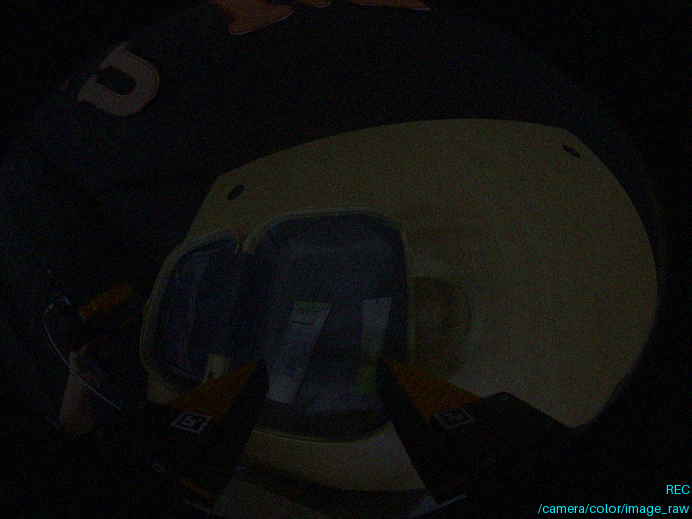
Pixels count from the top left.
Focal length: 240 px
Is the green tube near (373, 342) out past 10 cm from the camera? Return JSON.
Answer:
{"estimate": true}
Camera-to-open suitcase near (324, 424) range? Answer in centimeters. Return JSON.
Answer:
{"estimate_cm": 19.1}
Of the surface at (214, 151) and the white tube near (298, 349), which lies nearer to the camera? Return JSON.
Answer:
{"estimate": "white tube near (298, 349)"}
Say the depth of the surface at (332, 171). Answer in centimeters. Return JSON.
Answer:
{"estimate_cm": 43.4}
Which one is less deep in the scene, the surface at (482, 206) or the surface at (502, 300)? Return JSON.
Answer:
{"estimate": "surface at (502, 300)"}
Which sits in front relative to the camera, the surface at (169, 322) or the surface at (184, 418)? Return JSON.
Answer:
{"estimate": "surface at (184, 418)"}
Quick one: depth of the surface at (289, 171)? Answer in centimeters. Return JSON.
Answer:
{"estimate_cm": 48.2}
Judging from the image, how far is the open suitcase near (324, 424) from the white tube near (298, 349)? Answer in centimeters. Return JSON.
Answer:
{"estimate_cm": 10.5}
